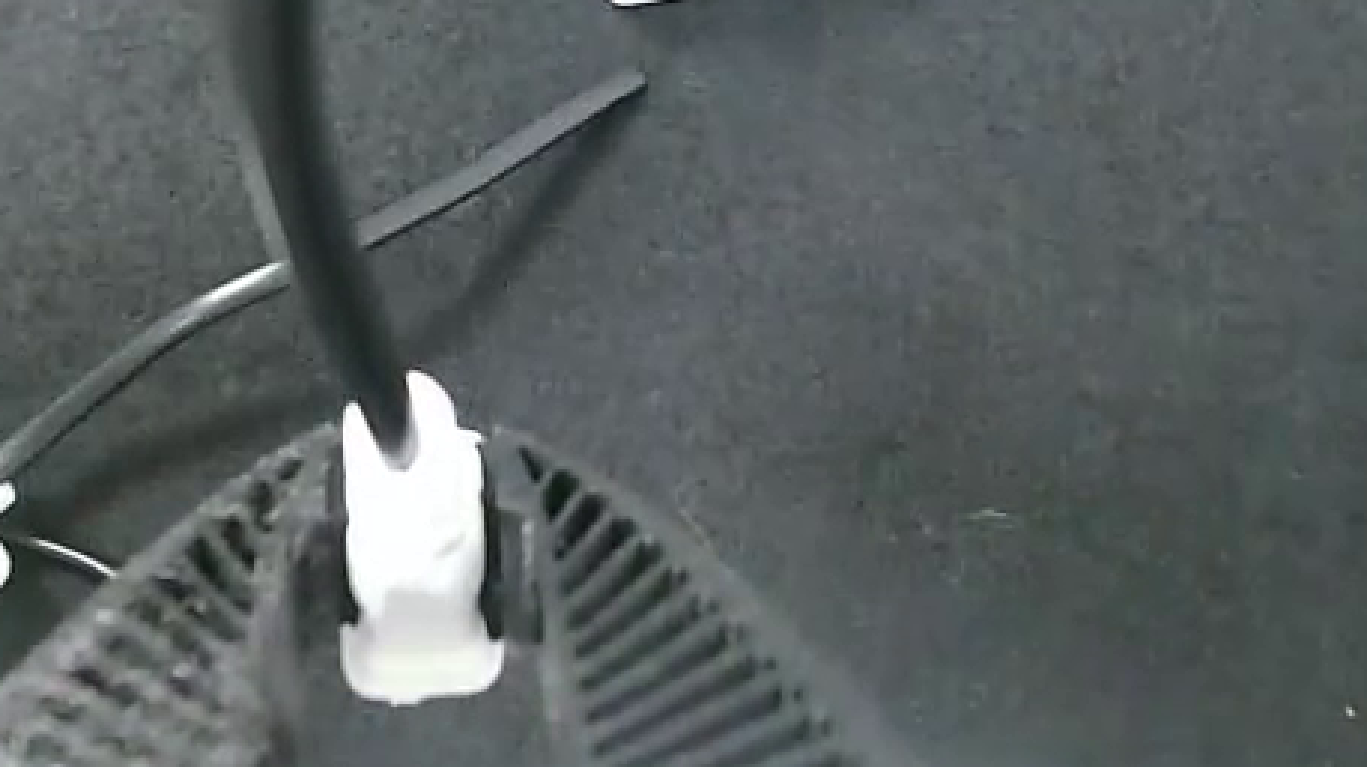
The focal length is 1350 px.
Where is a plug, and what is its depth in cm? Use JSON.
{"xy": [407, 547], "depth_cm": 11.9}
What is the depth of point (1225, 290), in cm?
21.5
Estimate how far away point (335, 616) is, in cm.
11.9
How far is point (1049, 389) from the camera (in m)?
0.213
